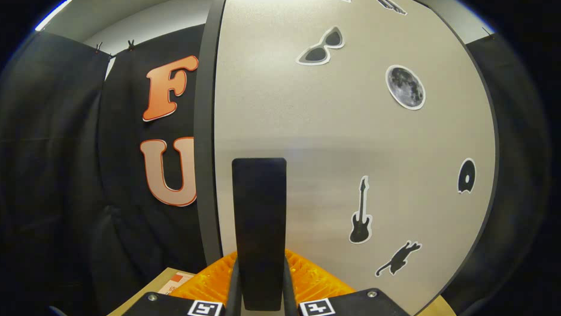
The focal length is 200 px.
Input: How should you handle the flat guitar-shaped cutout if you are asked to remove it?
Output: Lift it gently by one edge and ease it away slowly so that it doesn't bend or tear.
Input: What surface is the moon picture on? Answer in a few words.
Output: A large, pale, flat panel
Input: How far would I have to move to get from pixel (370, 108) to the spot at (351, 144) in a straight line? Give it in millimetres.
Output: 47
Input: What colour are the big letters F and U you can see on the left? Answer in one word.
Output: Orange
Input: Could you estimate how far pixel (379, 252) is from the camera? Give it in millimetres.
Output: 167
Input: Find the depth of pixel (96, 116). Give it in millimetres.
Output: 467
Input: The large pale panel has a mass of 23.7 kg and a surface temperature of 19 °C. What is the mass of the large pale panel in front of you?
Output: The large pale panel has a mass of 23.7 kg.
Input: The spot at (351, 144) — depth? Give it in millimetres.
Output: 169
